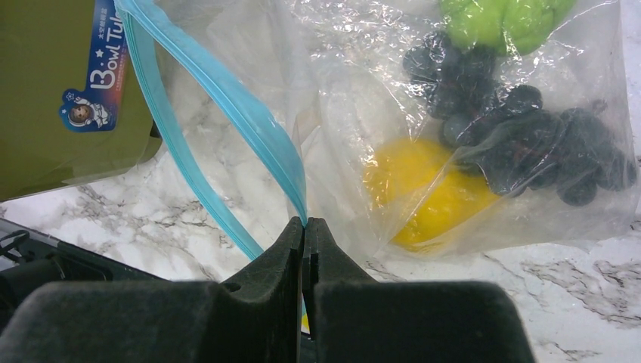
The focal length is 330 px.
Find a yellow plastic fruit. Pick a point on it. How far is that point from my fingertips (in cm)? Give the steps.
Where the fingertips would meet: at (307, 224), depth ~ 14.9 cm
Yellow plastic fruit: at (408, 162), depth ~ 21.4 cm
Ahead = object depth - fingertip depth = 21.4 - 14.9 = 6.5 cm
Right of the fingertips ~ 6.3 cm
Down from the fingertips ~ -3.2 cm
Total distance = sqrt(ahead**2 + right**2 + down**2) = sqrt(6.5**2 + 6.3**2 + (-3.2)**2) = 9.6 cm
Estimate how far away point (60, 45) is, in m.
0.209
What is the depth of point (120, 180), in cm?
37.3
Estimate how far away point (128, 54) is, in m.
0.250
